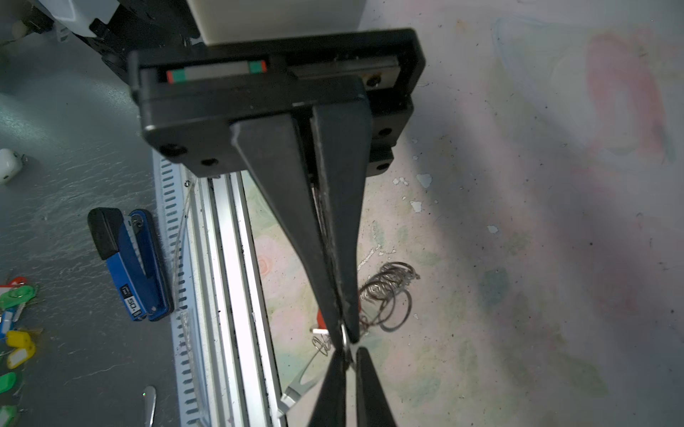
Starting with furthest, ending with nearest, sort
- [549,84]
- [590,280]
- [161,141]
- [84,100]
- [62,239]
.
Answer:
[84,100] → [62,239] → [549,84] → [590,280] → [161,141]

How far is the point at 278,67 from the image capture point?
0.076 metres

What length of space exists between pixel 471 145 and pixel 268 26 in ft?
1.036

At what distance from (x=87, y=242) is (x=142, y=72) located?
1.555ft

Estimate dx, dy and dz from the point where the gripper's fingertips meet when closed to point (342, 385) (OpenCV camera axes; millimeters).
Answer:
(-2, -2, -19)

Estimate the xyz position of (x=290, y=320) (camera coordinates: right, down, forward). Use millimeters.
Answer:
(-71, 121, 314)

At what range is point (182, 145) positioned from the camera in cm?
7.9

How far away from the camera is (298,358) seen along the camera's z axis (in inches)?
11.98

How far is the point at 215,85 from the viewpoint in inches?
2.85

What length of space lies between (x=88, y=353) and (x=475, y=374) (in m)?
0.523

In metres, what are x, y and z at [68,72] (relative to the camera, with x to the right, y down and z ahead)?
(-0.525, -0.264, 0.456)

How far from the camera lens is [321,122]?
0.075 metres

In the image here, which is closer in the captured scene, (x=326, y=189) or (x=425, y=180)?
(x=326, y=189)

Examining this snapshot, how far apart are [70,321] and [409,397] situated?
1.628 feet

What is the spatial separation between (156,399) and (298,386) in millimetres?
197

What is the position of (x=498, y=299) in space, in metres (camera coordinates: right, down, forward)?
(0.181, 0.086, 0.284)

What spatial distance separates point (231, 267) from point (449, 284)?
294 mm

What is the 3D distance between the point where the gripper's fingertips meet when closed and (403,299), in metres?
0.219

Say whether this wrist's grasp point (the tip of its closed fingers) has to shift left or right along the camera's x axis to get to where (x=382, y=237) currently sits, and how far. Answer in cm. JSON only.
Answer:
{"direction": "right", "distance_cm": 4.8}

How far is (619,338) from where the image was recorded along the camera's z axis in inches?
10.28

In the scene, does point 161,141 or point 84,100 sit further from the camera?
point 84,100

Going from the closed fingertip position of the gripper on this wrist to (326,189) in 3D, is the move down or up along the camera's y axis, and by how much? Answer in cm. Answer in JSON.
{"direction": "up", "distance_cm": 6.1}

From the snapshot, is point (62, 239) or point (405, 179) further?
point (62, 239)

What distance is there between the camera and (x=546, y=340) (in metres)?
0.270

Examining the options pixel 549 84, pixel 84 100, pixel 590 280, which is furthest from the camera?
pixel 84 100

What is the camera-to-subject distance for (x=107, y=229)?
312 mm

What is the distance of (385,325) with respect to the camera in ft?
0.971
